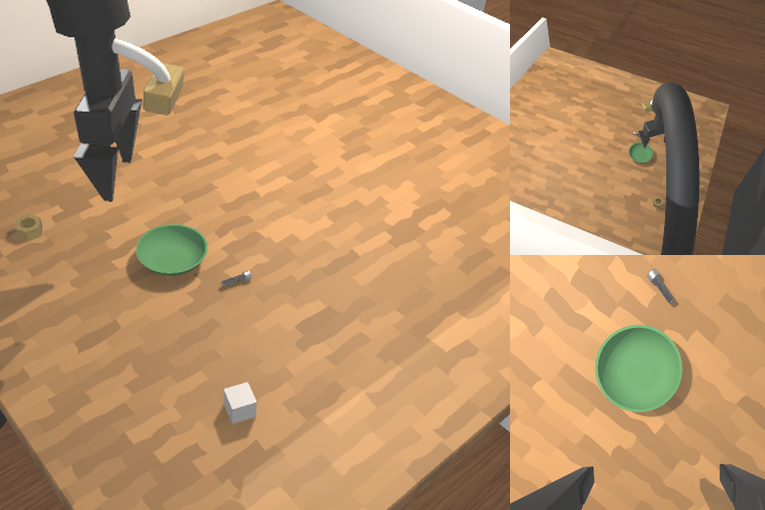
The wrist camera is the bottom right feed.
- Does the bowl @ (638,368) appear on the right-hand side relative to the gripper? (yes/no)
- No.
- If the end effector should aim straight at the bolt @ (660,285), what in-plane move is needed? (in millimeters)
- Centering the claw on the bolt @ (660,285) means moving it 5 millimetres to the right and 141 millimetres up.
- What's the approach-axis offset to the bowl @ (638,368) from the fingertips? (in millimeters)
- Looking down the gripper's axis, the fingertips are behind the bowl @ (638,368) by 134 millimetres.
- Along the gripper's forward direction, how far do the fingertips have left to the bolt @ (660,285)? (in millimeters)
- Along the gripper's pointing direction, the bolt @ (660,285) lies ahead of the fingertips by 132 millimetres.
